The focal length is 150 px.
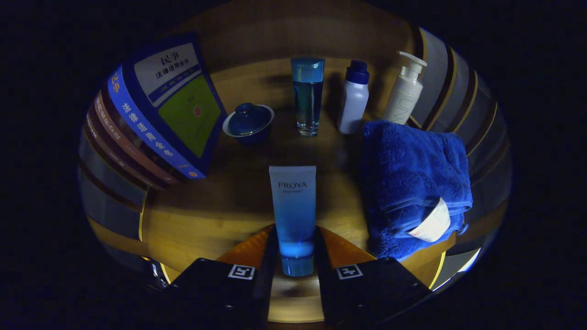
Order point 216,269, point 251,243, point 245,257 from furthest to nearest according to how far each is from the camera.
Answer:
point 251,243 > point 245,257 > point 216,269

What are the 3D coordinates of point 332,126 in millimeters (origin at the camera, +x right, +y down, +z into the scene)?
(57, -81, 225)

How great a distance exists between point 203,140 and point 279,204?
179 millimetres

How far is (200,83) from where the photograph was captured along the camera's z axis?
16.4 centimetres

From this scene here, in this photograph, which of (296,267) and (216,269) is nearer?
(216,269)

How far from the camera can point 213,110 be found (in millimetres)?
223

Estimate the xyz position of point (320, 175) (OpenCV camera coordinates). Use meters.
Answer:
(0.029, 0.006, 0.184)

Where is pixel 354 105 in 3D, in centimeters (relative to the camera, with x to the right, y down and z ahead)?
(7.3, -9.7, 16.6)

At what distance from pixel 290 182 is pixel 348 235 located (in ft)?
0.329

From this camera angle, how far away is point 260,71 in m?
0.181

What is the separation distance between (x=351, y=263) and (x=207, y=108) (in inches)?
11.56

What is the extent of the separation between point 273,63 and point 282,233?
25.2 cm

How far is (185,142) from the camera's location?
15.7cm

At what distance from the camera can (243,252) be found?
0.087 metres

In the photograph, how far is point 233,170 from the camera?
193 mm

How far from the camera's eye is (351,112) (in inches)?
7.04

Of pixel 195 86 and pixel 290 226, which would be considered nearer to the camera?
pixel 290 226

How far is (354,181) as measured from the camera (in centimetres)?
17.6

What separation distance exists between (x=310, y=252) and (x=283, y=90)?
0.873 ft

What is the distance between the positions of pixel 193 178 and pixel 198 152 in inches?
1.90

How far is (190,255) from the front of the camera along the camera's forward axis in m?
0.130

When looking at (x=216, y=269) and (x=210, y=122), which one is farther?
(x=210, y=122)

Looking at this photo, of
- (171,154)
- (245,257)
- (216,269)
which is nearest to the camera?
(216,269)
